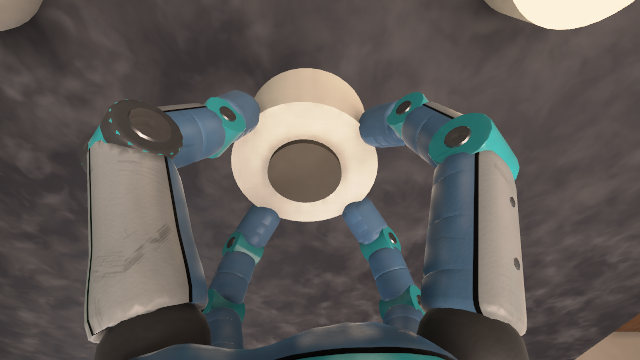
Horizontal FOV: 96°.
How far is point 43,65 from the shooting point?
0.752ft

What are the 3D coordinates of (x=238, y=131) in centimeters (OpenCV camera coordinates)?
(-2.4, -1.4, 8.6)

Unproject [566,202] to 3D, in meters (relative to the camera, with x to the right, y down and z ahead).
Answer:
(0.276, 0.025, 0.325)

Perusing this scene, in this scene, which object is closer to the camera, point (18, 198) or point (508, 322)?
point (508, 322)

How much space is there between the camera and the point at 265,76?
0.236m

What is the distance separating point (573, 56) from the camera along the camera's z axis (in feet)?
0.747

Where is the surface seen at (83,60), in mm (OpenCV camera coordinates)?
(-185, -94, 227)

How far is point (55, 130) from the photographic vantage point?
0.265 meters

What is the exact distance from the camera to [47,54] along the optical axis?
0.224 m

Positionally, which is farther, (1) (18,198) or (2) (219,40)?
(1) (18,198)

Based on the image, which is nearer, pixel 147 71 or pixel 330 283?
pixel 147 71

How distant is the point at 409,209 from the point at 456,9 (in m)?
0.198

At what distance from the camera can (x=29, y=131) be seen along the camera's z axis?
0.265 meters

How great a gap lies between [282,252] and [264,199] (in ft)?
0.860

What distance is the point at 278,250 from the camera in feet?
1.226

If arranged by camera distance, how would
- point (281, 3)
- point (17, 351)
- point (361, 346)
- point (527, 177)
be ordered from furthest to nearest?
point (17, 351), point (527, 177), point (281, 3), point (361, 346)

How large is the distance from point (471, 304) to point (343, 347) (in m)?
0.024

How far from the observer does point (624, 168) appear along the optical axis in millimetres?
296

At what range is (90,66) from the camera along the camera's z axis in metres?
0.230

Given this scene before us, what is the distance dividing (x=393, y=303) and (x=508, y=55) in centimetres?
22.0

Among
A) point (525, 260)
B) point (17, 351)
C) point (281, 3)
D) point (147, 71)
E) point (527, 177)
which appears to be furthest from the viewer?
point (17, 351)

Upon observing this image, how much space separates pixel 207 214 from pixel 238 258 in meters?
0.231

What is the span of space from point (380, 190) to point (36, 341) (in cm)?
68.8
